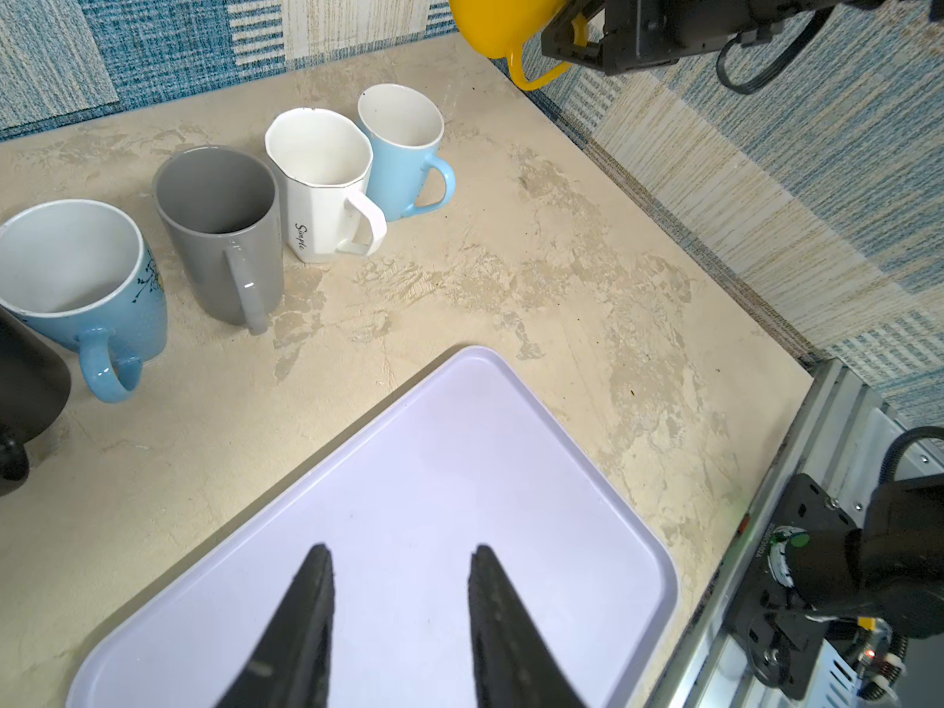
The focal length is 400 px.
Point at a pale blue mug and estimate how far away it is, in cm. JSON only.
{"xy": [69, 269], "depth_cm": 28.1}
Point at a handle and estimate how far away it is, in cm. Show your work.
Location: (112, 379)
Edges: (79, 336), (132, 393)
Apparent size = √((132 − 79)² + (393 − 336)²) = 78 px
Physical size ≈ 5.1 cm
Distance from the camera = focal length × physical size ÷ apparent size = 400 × 5.1 ÷ 78 = 26.2 cm
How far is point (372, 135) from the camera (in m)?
0.352
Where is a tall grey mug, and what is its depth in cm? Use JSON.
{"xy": [215, 187], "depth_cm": 30.9}
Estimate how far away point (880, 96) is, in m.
0.401
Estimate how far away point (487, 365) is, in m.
0.394
